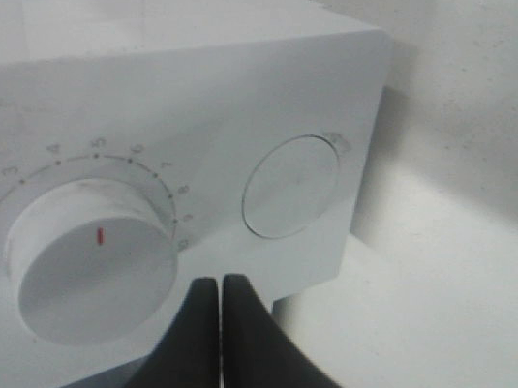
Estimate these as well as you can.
estimated depth of the plain knob	10.4 cm.
the plain knob breadth	3.3 cm.
